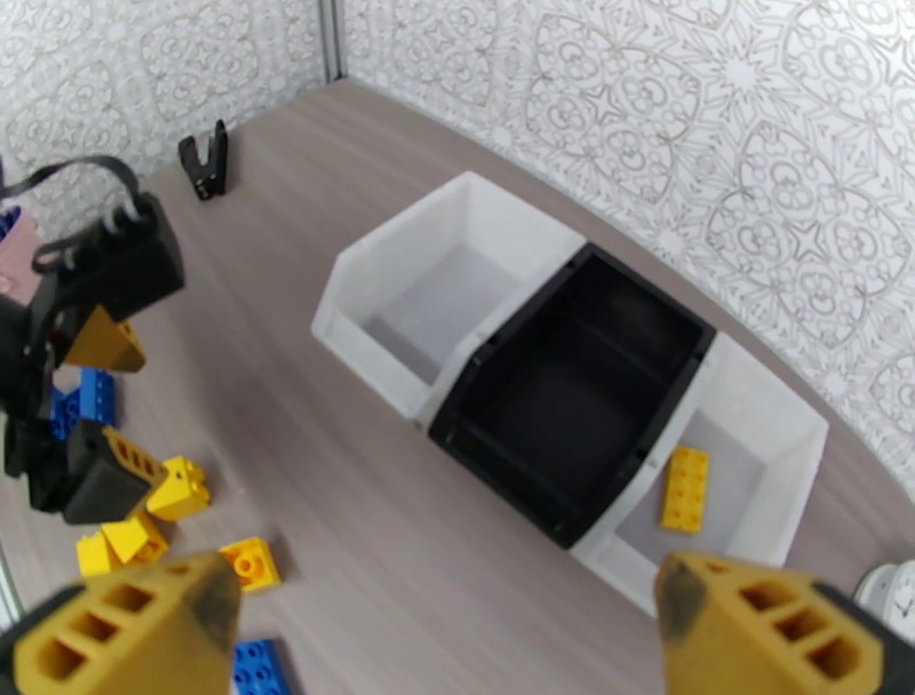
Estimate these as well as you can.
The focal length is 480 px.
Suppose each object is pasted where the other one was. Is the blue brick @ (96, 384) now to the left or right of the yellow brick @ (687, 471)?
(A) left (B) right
(B) right
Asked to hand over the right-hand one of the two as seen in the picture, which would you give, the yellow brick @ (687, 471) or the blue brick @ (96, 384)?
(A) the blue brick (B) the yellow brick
(B) the yellow brick
